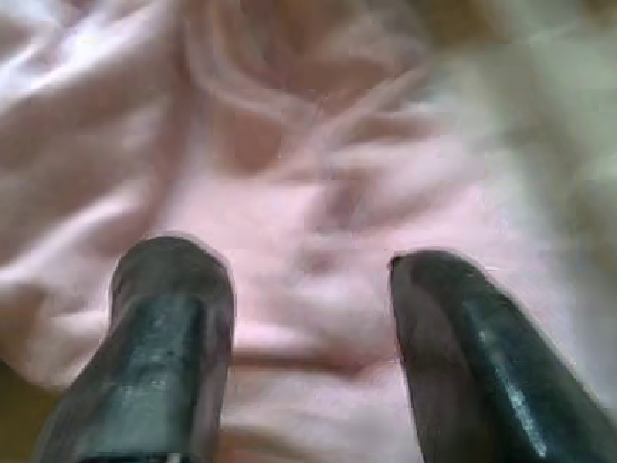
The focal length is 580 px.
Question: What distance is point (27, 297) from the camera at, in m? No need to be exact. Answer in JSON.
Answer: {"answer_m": 0.19}

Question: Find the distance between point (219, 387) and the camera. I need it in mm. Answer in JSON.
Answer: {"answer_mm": 65}

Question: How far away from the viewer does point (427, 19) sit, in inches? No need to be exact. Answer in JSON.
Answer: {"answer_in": 10}

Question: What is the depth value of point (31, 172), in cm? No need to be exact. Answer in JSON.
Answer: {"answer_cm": 19}

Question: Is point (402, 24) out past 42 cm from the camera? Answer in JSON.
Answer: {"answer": false}

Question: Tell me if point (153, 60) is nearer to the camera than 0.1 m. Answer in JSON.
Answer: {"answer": false}

